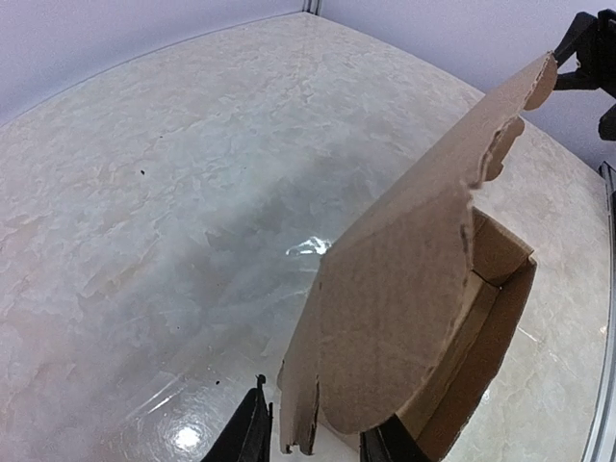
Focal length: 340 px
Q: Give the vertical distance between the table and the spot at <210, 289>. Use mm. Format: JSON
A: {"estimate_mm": 0}
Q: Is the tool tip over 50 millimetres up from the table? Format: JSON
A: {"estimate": true}
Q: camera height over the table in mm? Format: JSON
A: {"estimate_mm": 210}
